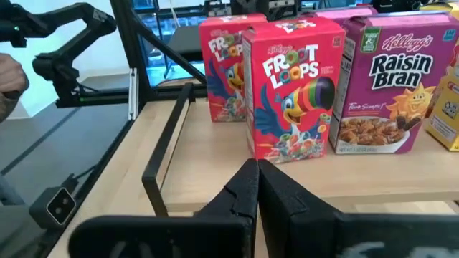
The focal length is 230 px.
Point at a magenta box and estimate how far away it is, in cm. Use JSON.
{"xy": [387, 94], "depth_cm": 20.3}
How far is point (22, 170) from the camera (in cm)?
193.2
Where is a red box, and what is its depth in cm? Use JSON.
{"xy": [294, 86], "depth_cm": 19.3}
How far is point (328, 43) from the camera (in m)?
0.18
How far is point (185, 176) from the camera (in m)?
0.23
